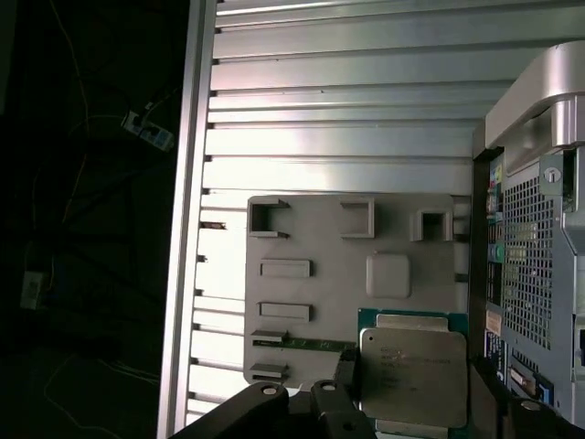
<question>is pixel (86, 223) behind pixel (252, 265) depth-wise</question>
<answer>yes</answer>
<question>Let me know the depth of pixel (259, 347). I need it in meters. A rough figure will do. Tell me briefly.</question>
<answer>The depth is 0.37 meters.</answer>
<question>For this image, is the camera closer to pixel (420, 230) or not, when compared with pixel (117, 254)?</question>
<answer>yes</answer>
<question>How distant is pixel (117, 254) from pixel (420, 230), in meters? A rough figure will do. Tell me briefly.</question>
<answer>Estimated: 1.25 meters.</answer>
<question>Q: distance between pixel (86, 223) and pixel (365, 242), in meters? A rough figure will do. Tell me briefly.</question>
<answer>Looks like 1.30 meters.</answer>
<question>So how far away from us is pixel (109, 171) in this picture, in meters? A rough figure will do. Tell me briefly.</question>
<answer>It's about 1.33 meters away.</answer>
<question>Please estimate how far pixel (259, 347) lies from pixel (252, 265). I need it in meters. A rough figure will do. Tell me briefly.</question>
<answer>I get 0.08 meters.</answer>
<question>What distance is pixel (365, 242) from the camera at, in meters? A rough figure will do. Tell me briefly.</question>
<answer>That's 0.36 meters.</answer>
